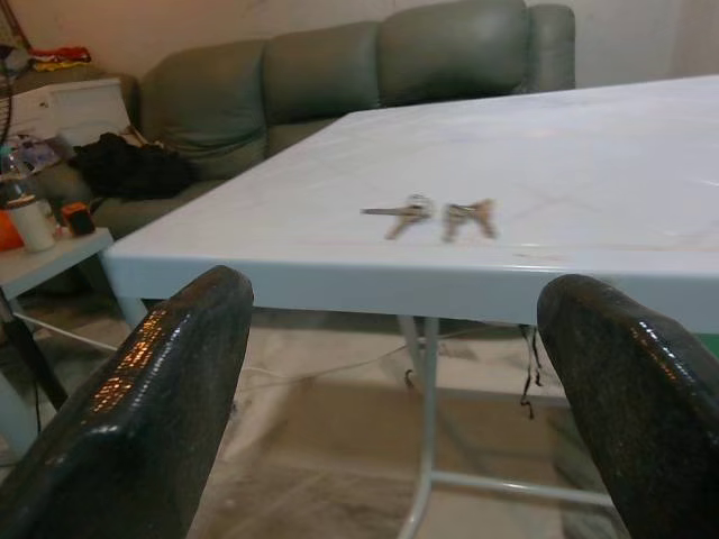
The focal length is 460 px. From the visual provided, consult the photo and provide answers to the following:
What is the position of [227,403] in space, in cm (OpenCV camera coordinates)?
(-2.5, 2.7, 8.7)

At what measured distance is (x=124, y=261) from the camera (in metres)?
0.385

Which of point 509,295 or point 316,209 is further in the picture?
point 316,209

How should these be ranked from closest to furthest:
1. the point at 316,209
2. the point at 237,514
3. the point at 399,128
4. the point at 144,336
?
the point at 144,336 → the point at 316,209 → the point at 399,128 → the point at 237,514

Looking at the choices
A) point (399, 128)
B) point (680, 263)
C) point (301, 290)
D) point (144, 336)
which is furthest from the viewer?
point (399, 128)

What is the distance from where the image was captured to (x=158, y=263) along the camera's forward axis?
37.1cm

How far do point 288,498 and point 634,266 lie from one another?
0.928m

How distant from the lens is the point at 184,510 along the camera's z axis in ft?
0.227

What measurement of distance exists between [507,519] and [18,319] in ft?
3.510

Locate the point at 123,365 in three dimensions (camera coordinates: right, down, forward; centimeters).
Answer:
(-3.2, 1.4, 6.2)

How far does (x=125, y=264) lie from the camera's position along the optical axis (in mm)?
384

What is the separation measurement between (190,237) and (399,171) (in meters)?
0.238

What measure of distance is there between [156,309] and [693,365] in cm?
8.4

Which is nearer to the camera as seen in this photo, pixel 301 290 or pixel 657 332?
pixel 657 332

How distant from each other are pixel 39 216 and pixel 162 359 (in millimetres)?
1498

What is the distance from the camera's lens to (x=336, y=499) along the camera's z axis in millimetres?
956

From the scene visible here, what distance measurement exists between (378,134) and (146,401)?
2.365 feet

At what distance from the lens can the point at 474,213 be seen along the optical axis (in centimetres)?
36.4

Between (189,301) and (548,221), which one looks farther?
(548,221)

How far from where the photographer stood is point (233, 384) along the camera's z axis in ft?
0.297

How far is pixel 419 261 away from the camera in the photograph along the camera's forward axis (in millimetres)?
304

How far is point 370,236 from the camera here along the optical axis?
35.5 cm

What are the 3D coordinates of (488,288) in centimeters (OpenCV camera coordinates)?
(8.1, 1.6, 28.4)
